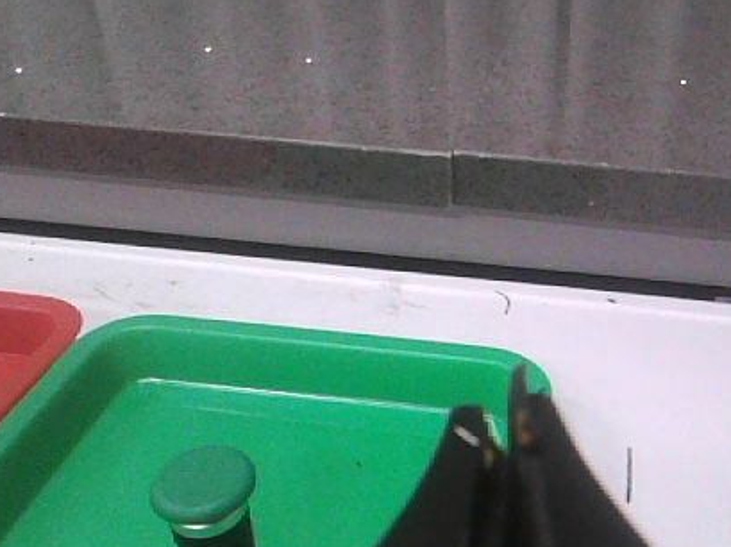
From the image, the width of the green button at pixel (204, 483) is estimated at 3.6 centimeters.
